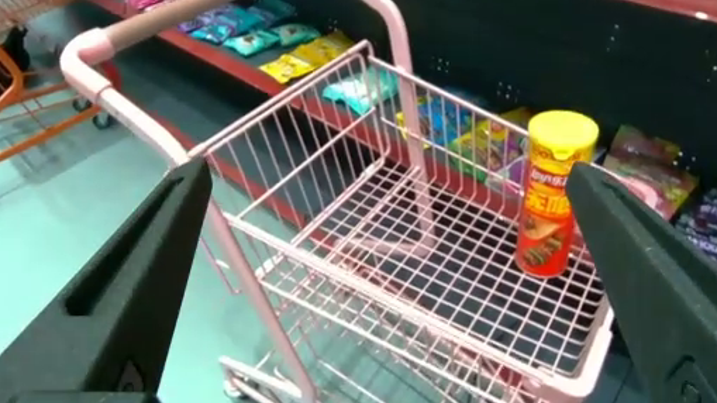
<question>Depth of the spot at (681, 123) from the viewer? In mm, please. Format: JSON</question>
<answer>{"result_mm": 814}</answer>
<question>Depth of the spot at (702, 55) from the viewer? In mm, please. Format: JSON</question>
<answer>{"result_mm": 736}</answer>
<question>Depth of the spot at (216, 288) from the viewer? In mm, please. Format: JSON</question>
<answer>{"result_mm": 1221}</answer>
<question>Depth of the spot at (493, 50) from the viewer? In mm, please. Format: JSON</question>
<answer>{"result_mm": 973}</answer>
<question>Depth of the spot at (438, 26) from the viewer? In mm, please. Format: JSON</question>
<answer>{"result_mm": 1028}</answer>
